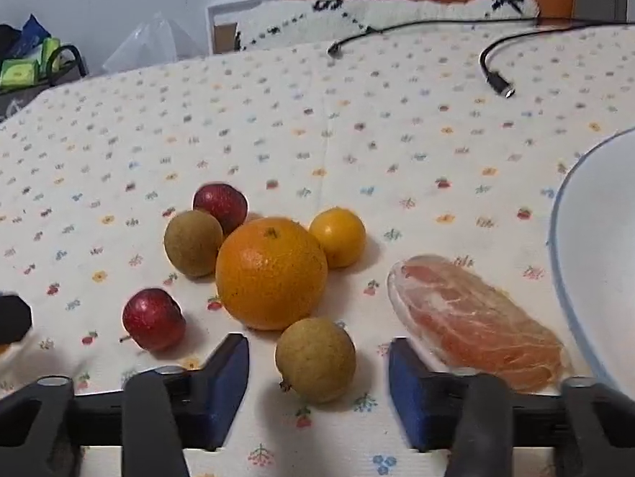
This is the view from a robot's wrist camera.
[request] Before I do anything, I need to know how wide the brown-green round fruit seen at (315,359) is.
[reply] Somewhere near 25 mm.
